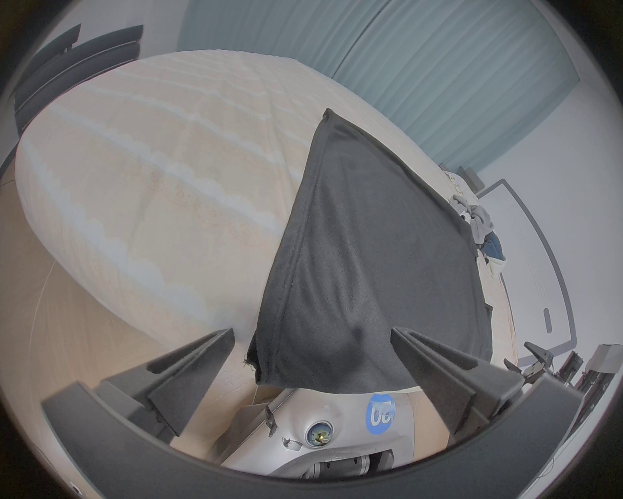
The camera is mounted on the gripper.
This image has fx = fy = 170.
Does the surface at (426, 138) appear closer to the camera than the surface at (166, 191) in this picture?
No.
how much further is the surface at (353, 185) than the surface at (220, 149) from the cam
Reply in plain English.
How much farther the surface at (353, 185) is than the surface at (220, 149) from the camera: 6.8 centimetres.
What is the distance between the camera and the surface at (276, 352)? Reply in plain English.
The distance from the camera to the surface at (276, 352) is 9.5 centimetres.
